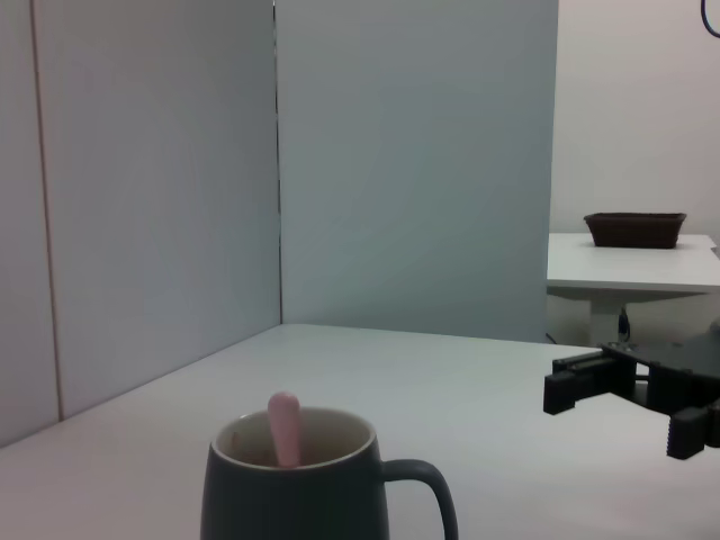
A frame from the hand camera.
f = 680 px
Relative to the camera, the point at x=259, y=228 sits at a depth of 91.1 cm.
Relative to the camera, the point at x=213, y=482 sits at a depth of 30.9 cm.
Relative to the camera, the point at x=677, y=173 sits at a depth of 241.3 cm.
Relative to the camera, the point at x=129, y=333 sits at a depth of 67.9 cm.
